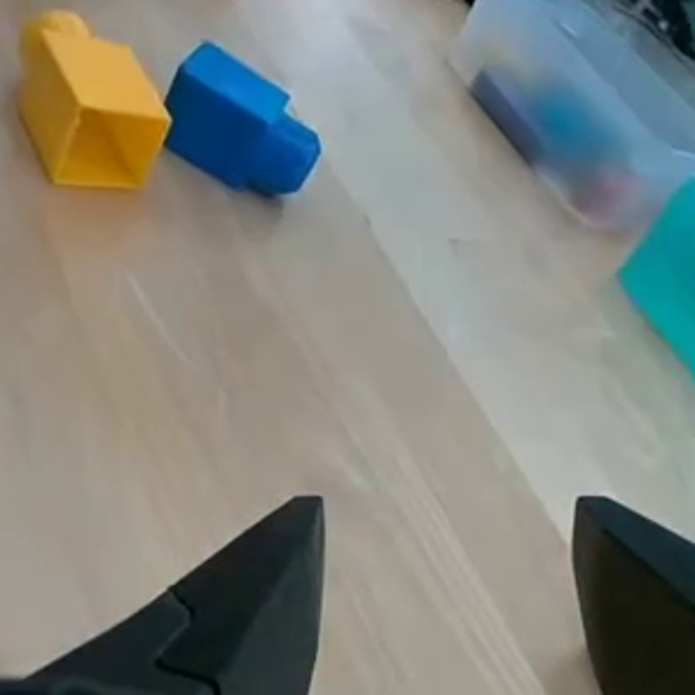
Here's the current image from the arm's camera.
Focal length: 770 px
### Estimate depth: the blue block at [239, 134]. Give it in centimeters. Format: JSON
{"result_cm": 28}

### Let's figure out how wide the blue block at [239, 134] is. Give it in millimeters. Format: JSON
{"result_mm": 40}

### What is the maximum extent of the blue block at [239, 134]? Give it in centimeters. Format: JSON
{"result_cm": 6}

